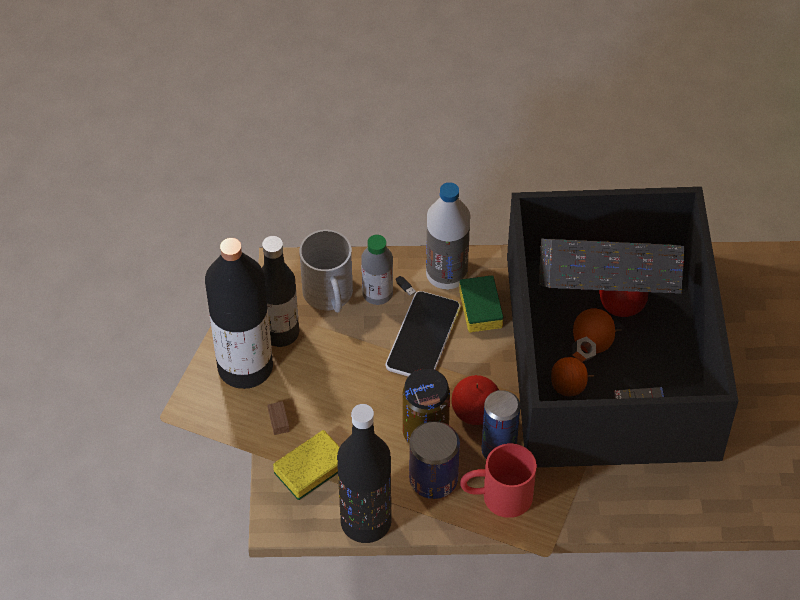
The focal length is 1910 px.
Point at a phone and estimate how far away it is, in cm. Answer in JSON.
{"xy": [423, 333], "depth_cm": 303.0}
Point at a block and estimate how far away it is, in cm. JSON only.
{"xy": [278, 418], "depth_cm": 292.6}
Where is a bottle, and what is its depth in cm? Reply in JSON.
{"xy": [377, 271], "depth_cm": 300.0}
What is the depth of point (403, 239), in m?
4.05
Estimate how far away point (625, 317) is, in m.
3.05
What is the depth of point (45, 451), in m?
3.75
